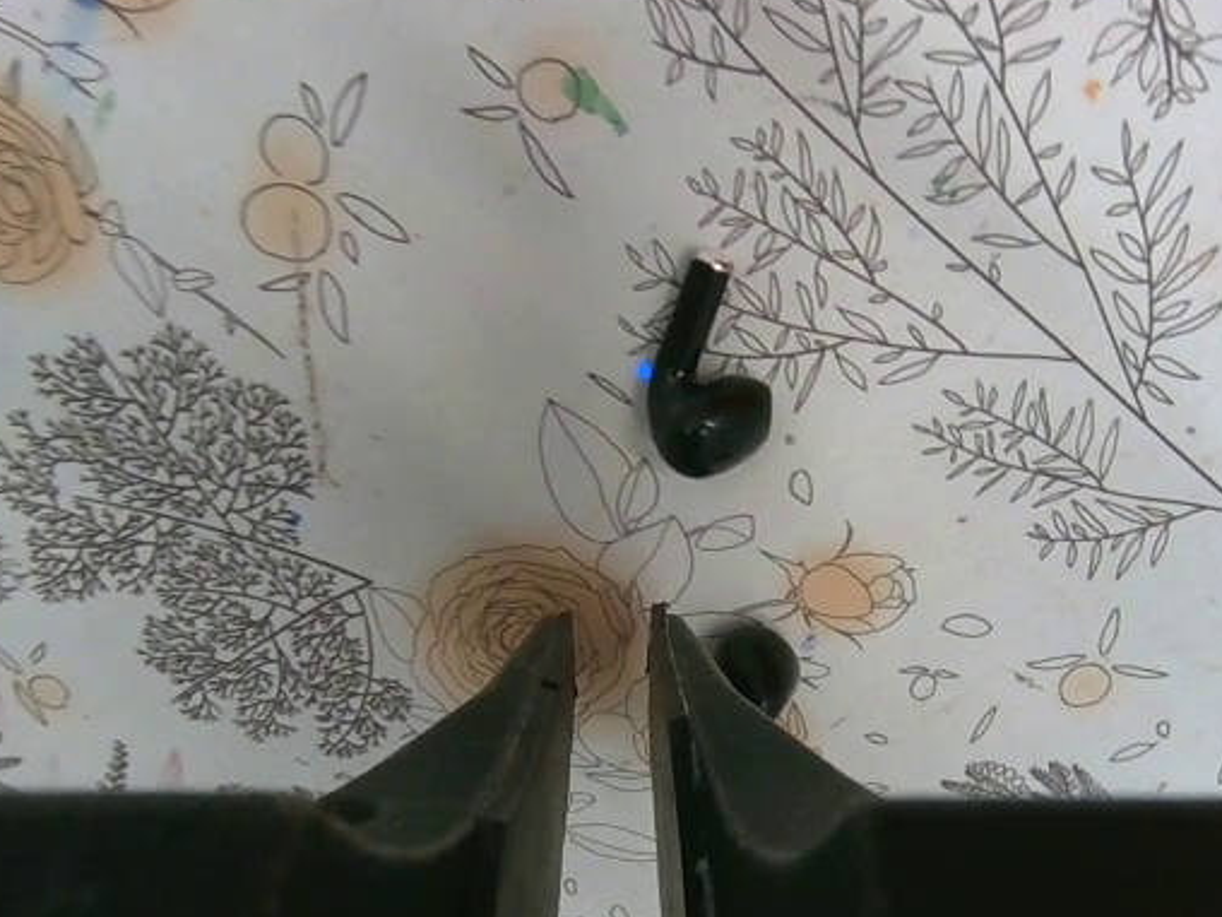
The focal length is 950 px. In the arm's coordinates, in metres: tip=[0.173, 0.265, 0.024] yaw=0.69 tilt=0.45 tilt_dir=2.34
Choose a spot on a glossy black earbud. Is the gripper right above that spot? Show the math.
Glossy black earbud: pixel (758, 665)
Going straight down, the gripper lands at: (613, 596)
Offset right in the image: about 0.025 m
Offset up in the image: about -0.010 m
Image right, in the arm's axes = (cos(yaw), sin(yaw)) = (cos(0.69), sin(0.69)) = (0.771, 0.637)
Image up, in the arm's axes = (-sin(yaw), cos(yaw)) = (-0.637, 0.771)
Move = offset right * image right + offset up * image up = 0.025 * (0.771, 0.637) + (-0.010) * (-0.637, 0.771) = (0.026, 0.008) m
Goal = tip + move = (0.173, 0.265) + (0.026, 0.008) = (0.199, 0.273) m
Length of the move = sqrt(0.026^2 + 0.008^2) = 0.027 m
Lined up (within 0.02 m)? 0.027 >= 0.02, so no
